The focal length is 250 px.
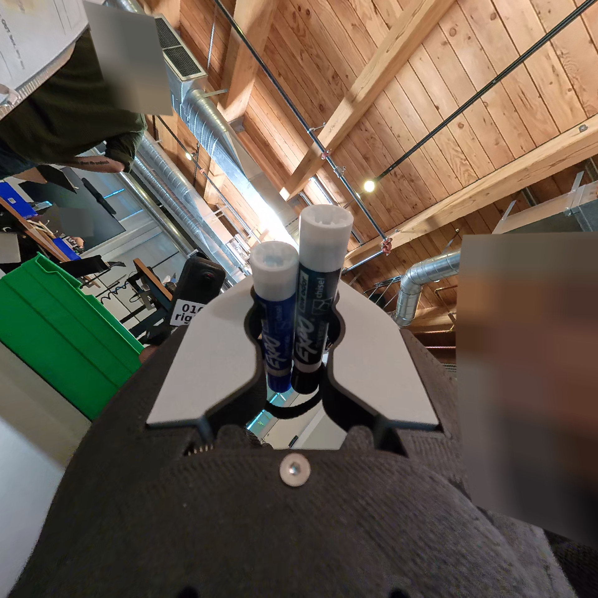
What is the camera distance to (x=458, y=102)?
1.935 metres

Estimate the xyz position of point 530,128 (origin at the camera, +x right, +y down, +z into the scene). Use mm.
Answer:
(1645, -1211, 1785)

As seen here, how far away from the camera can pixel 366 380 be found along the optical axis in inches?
2.89

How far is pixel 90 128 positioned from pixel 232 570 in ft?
5.218

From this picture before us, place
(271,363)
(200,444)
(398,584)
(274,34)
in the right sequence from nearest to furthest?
(398,584) → (200,444) → (271,363) → (274,34)

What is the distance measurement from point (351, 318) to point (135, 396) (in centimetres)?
7.4

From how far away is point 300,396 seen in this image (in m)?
4.155

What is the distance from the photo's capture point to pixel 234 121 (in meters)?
3.458

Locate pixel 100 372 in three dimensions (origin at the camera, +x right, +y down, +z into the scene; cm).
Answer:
(-29.3, 10.8, 37.0)

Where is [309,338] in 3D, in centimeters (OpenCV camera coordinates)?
(0.5, 1.9, 12.4)

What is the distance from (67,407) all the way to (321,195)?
11.610ft

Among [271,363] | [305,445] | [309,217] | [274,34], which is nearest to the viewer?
[309,217]

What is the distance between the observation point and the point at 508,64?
166.6 cm

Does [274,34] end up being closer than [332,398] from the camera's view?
No

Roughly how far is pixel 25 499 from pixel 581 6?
264.8 cm

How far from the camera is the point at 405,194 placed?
268.7cm

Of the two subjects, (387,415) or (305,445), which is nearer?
(387,415)

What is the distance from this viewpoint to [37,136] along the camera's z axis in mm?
1013

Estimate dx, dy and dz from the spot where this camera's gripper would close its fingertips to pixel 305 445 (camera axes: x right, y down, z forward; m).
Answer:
(0.081, 1.922, 3.138)

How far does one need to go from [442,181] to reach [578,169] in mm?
882

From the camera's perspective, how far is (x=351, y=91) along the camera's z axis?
2.061 metres

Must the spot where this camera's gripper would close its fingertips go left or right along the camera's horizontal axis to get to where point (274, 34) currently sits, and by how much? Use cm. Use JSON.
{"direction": "left", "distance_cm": 24.8}

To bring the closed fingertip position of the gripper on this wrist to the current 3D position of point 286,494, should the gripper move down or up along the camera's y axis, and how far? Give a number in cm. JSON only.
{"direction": "down", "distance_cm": 4.5}

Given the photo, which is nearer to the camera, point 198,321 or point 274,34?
point 198,321

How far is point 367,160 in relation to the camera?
2717 millimetres

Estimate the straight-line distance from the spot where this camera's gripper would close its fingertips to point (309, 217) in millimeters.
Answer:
61

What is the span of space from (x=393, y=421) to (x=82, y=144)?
161.0 cm
